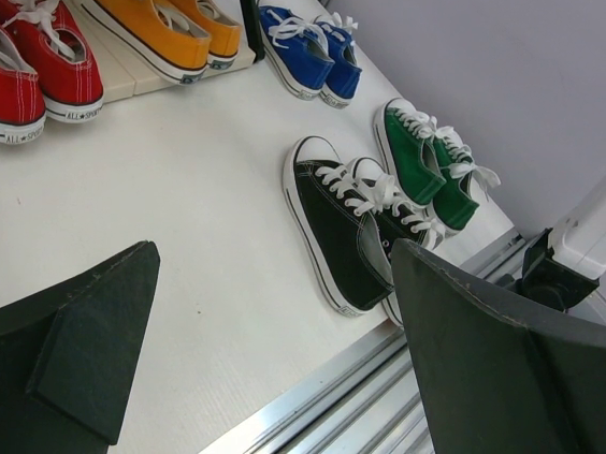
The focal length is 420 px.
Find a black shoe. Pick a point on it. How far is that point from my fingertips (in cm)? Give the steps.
Where the fingertips would meet: at (273, 251), depth ~ 14.9 cm
Black shoe: at (335, 220), depth ~ 49.7 cm
Ahead = object depth - fingertip depth = 49.7 - 14.9 = 34.8 cm
Right of the fingertips ~ 7.6 cm
Down from the fingertips ~ 0.9 cm
Distance = sqrt(ahead**2 + right**2 + down**2) = sqrt(34.8**2 + 7.6**2 + 0.9**2) = 35.6 cm
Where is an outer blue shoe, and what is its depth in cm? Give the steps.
Location: (294, 43)
Opposite edges: (269, 57), (319, 28)
Span in pixels = sqrt((319 - 269)**2 + (57 - 28)**2) = 58 px
Physical span ~ 9.9 cm
Depth = focal length * physical span / span in pixels = 420 * 9.9 / 58 = 71.7 cm
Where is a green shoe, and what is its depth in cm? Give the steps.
Location: (405, 131)
Opposite edges: (383, 156), (433, 148)
Span in pixels = sqrt((433 - 383)**2 + (156 - 148)**2) = 51 px
Physical span ~ 7.8 cm
Depth = focal length * physical span / span in pixels = 420 * 7.8 / 51 = 64.2 cm
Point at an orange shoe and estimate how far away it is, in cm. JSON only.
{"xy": [126, 0], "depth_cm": 52.8}
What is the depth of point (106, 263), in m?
0.12
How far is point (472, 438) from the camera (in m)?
0.09
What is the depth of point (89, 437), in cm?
9.6
